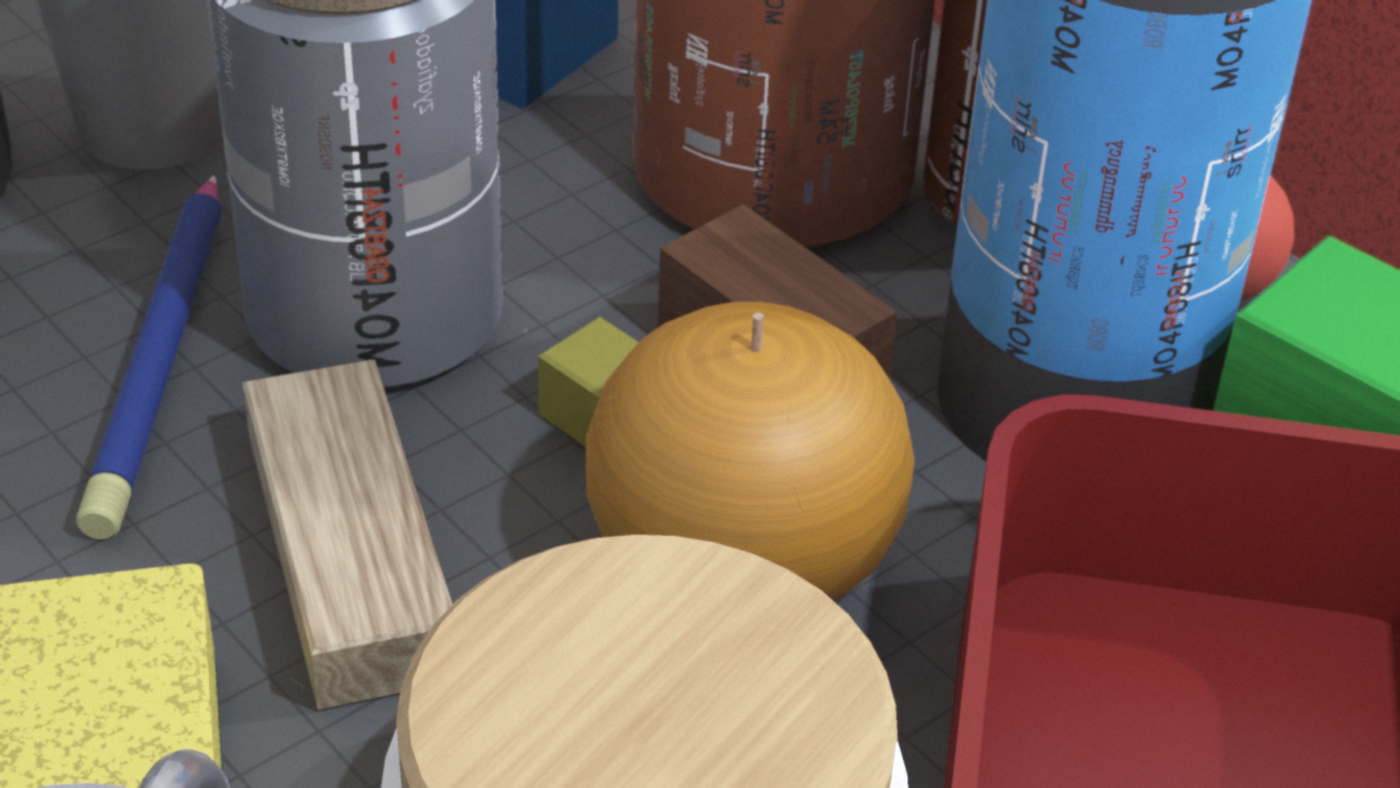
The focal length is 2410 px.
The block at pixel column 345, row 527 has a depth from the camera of twenty-three inches.
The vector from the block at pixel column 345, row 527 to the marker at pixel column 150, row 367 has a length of four inches.
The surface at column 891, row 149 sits twenty-eight inches from the camera.
